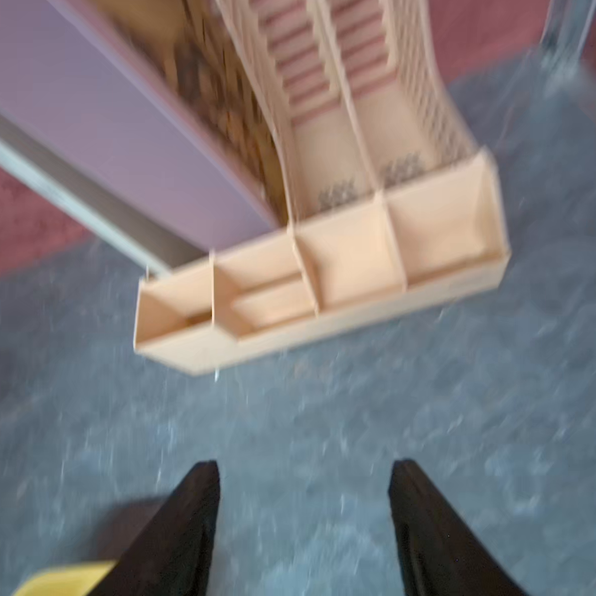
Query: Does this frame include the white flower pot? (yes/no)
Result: no
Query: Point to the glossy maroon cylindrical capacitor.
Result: I can't find the glossy maroon cylindrical capacitor in this picture.
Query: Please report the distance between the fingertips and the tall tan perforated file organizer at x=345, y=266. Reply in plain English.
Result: About 25.2 centimeters from the tall tan perforated file organizer at x=345, y=266.
